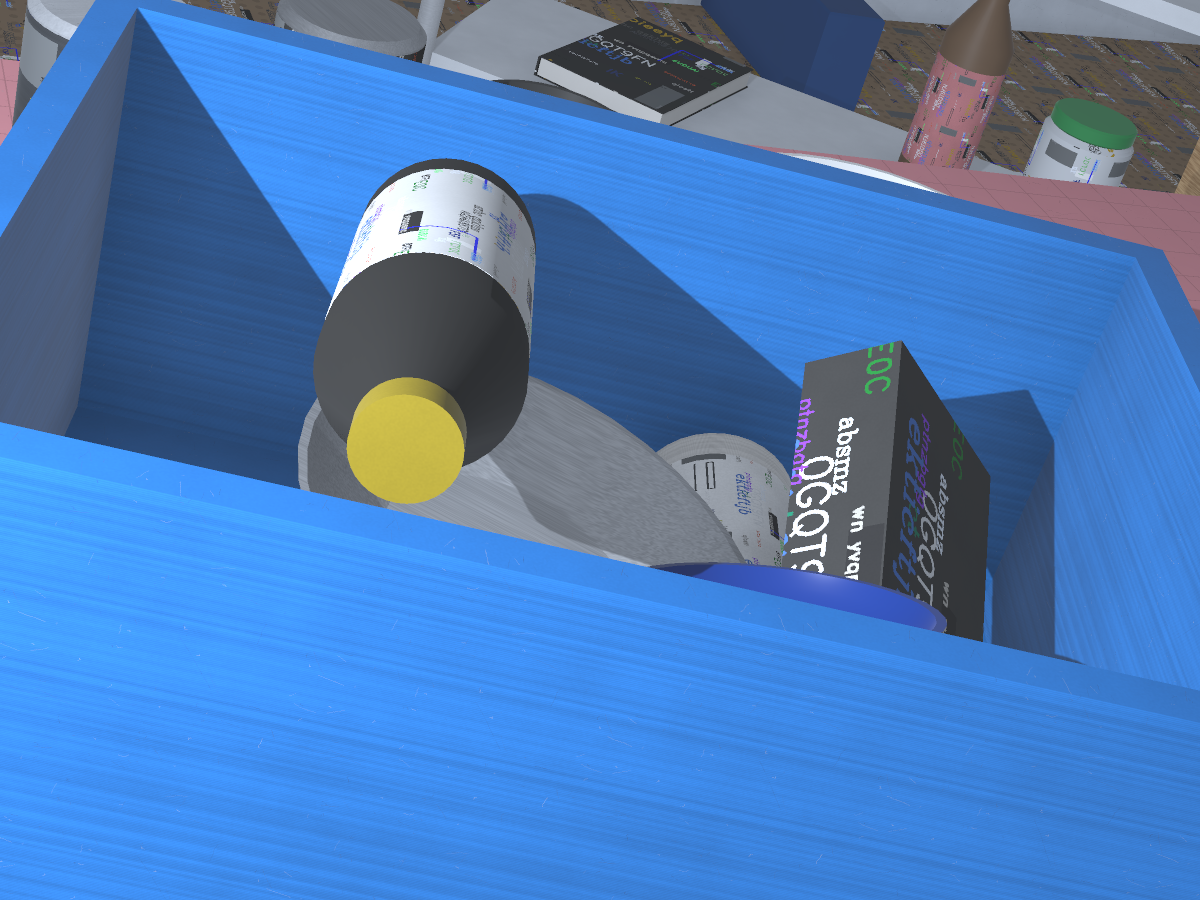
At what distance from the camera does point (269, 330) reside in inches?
30.78

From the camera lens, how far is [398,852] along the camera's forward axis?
21.18 inches

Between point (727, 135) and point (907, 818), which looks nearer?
point (907, 818)

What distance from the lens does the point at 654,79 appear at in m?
1.998

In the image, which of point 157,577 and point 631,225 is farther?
point 631,225

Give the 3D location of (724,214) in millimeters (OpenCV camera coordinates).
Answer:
(46, -86, 754)

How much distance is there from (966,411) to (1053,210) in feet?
1.628

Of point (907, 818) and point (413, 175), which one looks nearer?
point (907, 818)

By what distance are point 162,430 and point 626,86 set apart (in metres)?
1.226

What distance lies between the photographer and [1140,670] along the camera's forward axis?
2.207 feet

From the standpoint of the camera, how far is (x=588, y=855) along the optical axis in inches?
21.17

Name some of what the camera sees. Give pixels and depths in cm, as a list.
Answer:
- bottle (429, 328): 55.1 cm

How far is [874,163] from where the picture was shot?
4.082 feet

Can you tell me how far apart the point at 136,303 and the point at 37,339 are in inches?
4.51

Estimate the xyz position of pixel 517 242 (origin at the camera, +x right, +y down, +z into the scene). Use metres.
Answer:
(-0.026, -0.065, 0.644)

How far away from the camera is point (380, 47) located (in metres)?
0.875

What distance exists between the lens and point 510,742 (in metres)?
0.518

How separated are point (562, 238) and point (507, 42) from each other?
1319 millimetres
